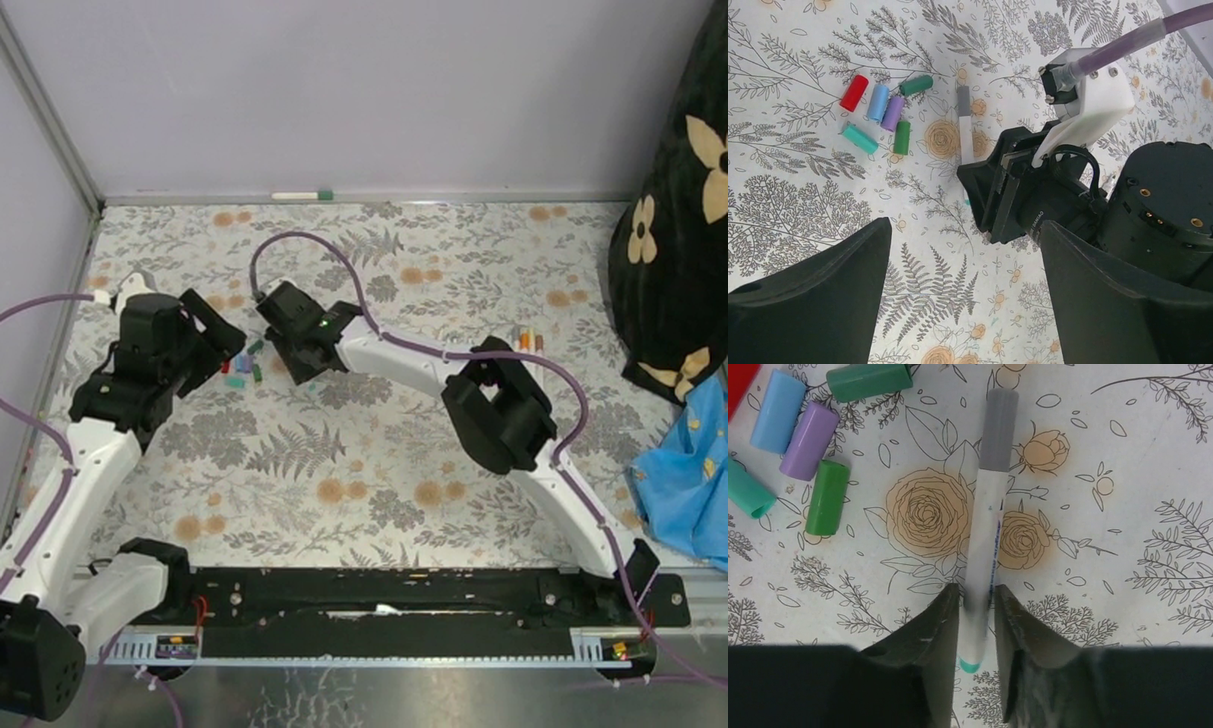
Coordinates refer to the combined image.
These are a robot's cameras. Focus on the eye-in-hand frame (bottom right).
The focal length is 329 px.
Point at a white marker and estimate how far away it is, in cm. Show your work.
Location: (985, 539)
Edges: (968, 673), (1003, 388)
Size in the image = sqrt((1003 - 968)**2 + (673 - 388)**2) = 287 px
Physical size ~ 12.9 cm
Depth = focal length * physical size / size in the image = 329 * 12.9 / 287 = 14.8 cm
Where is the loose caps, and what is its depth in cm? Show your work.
Location: (806, 439)
Edges: (793, 478), (825, 407)
Size in the image = sqrt((825 - 793)**2 + (478 - 407)**2) = 78 px
Physical size ~ 3.1 cm
Depth = focal length * physical size / size in the image = 329 * 3.1 / 78 = 13.1 cm
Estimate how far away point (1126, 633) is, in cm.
15.8
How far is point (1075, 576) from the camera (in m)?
0.150
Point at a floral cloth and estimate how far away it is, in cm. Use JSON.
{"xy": [1148, 516], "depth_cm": 14.3}
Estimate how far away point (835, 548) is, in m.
0.148
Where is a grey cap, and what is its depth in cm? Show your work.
Location: (998, 428)
Edges: (993, 470), (1003, 388)
Size in the image = sqrt((1003 - 993)**2 + (470 - 388)**2) = 83 px
Physical size ~ 3.1 cm
Depth = focal length * physical size / size in the image = 329 * 3.1 / 83 = 12.3 cm
